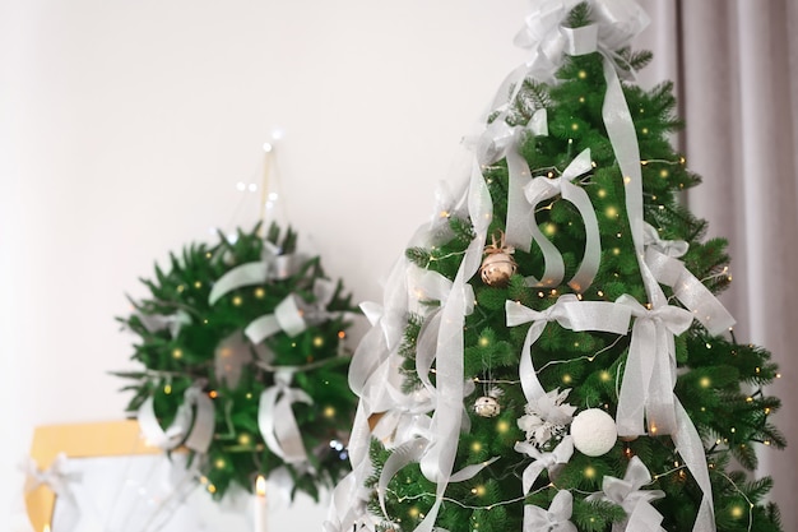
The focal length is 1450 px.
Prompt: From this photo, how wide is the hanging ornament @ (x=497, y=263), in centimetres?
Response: 5.7 cm

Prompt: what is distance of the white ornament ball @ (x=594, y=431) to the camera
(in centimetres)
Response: 222.0 cm

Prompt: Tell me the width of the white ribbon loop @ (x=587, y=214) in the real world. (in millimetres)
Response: 109 mm

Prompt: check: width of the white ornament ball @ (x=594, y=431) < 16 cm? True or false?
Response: True

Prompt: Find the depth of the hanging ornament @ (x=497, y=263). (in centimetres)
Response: 236.8 cm

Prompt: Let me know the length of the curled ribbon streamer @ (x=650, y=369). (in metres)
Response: 0.197 m

